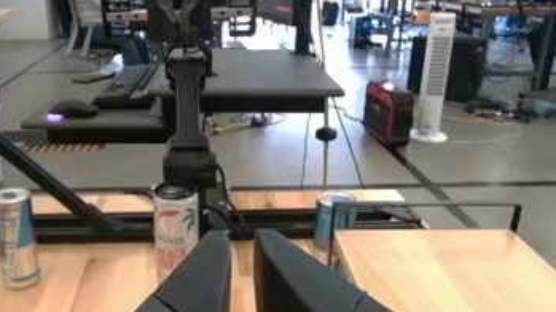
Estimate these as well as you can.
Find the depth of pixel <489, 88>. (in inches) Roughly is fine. 195 inches
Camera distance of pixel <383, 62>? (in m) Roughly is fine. 5.29 metres
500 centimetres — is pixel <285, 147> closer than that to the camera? Yep
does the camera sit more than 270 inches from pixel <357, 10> Nope
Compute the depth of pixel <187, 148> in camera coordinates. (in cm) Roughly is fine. 79 centimetres
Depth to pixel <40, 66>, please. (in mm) 4635 millimetres
